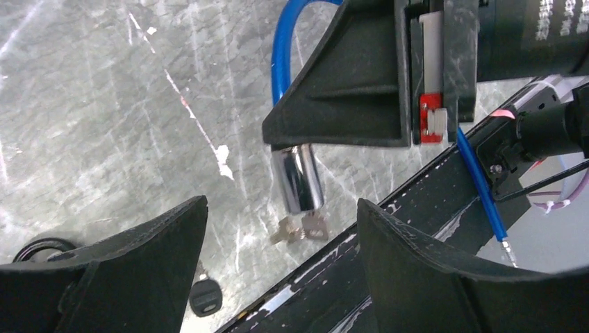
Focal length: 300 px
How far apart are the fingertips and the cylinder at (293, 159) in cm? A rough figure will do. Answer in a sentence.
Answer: The cylinder at (293, 159) lies roughly 3 centimetres from the fingertips.
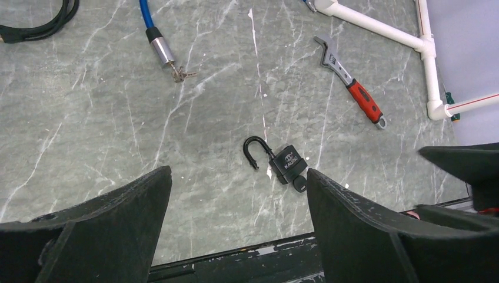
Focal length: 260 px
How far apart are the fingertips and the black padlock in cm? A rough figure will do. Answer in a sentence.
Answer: The black padlock lies roughly 29 centimetres from the fingertips.
